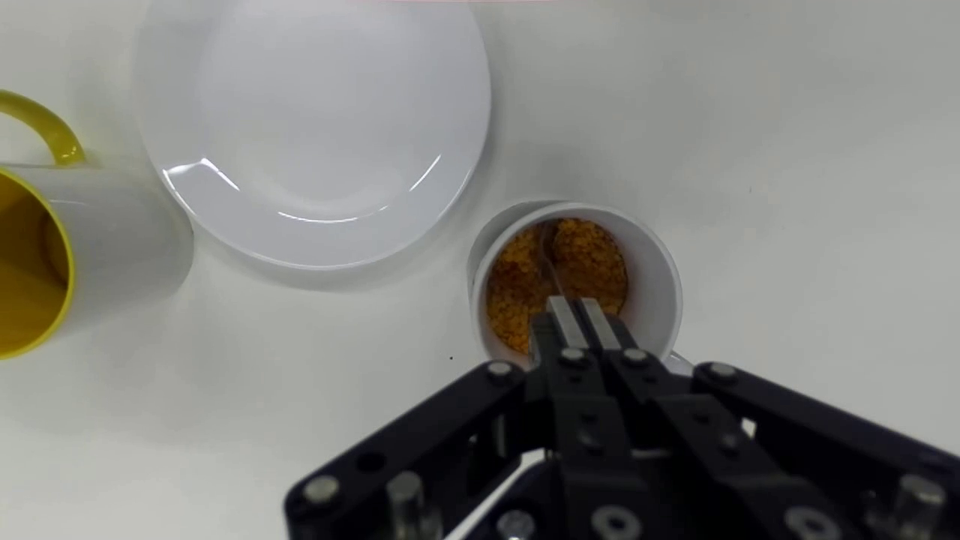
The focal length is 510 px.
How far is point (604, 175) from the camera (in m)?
0.304
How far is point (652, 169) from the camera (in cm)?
30.4
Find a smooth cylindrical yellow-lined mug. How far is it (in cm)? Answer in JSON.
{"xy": [94, 235], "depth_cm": 22.1}
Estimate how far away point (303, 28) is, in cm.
28.0
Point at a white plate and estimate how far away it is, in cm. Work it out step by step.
Location: (311, 100)
Opposite edges: (142, 134), (485, 134)
Size in the image = 485 − 142 = 343 px
True size ≈ 18.6 cm
Distance = focal length × true size ÷ size in the image = 510 × 18.6 ÷ 343 = 27.7 cm
